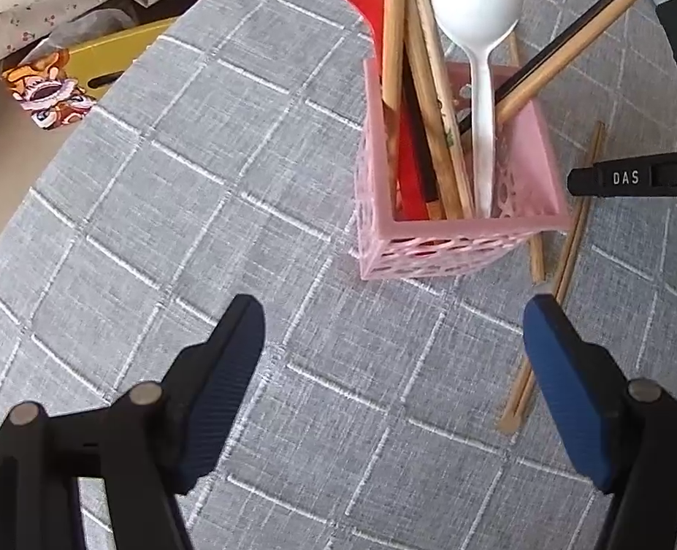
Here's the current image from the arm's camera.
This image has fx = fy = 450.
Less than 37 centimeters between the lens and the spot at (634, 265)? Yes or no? yes
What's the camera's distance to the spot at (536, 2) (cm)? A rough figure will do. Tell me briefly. Along the camera's viewing axis, the spot at (536, 2) is 31 centimeters out.
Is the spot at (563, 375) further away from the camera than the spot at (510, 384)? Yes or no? no
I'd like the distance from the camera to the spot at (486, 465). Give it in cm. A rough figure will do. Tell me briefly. Relative to the camera, the spot at (486, 465) sits at a depth of 23 centimeters.
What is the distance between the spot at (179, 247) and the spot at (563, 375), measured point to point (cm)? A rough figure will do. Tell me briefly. The spot at (179, 247) and the spot at (563, 375) sit about 21 centimeters from each other.
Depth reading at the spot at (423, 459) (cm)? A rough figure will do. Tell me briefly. Along the camera's viewing axis, the spot at (423, 459) is 23 centimeters out.
